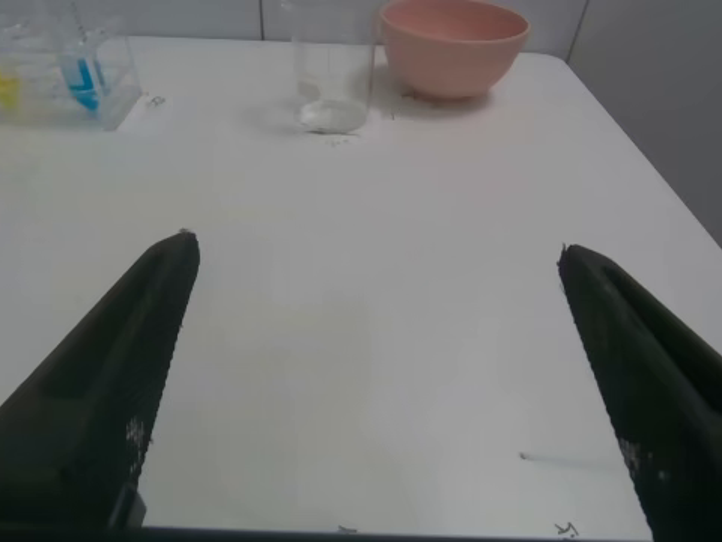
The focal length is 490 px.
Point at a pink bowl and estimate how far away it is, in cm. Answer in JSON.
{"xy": [456, 27], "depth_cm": 54.4}
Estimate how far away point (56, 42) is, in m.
0.40
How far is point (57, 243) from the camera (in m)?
0.33
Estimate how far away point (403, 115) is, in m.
0.48
